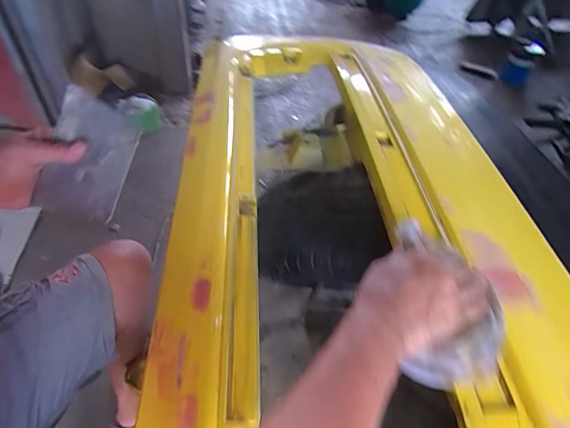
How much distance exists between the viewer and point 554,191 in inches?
56.01

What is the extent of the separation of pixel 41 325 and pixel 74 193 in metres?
0.21

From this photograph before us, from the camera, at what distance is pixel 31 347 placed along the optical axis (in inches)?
18.92

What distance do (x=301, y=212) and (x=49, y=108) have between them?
1489mm

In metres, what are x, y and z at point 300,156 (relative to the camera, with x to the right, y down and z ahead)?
(0.025, -0.096, 0.608)

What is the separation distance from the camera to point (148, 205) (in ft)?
4.59

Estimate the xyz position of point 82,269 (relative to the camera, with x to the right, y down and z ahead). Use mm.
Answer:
(-313, 86, 559)

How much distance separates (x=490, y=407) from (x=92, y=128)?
0.50m

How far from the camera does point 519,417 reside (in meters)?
0.33

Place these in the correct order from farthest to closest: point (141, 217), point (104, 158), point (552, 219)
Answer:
point (552, 219) → point (141, 217) → point (104, 158)

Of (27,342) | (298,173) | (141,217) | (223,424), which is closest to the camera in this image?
(223,424)

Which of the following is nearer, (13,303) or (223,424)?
(223,424)

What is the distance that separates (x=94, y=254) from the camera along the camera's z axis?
59.4 cm

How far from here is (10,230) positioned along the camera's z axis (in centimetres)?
128.2

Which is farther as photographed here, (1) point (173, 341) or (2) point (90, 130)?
(2) point (90, 130)

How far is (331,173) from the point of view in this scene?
0.63 meters

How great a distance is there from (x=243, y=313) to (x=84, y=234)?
111.1 centimetres

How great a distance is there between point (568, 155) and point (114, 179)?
69.63 inches

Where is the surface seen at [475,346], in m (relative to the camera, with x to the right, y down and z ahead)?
(0.188, 0.131, 0.356)

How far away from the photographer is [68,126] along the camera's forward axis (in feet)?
1.36

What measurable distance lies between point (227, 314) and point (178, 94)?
1.98 meters

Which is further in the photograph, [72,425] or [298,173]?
[72,425]

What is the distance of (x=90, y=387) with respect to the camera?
2.814ft
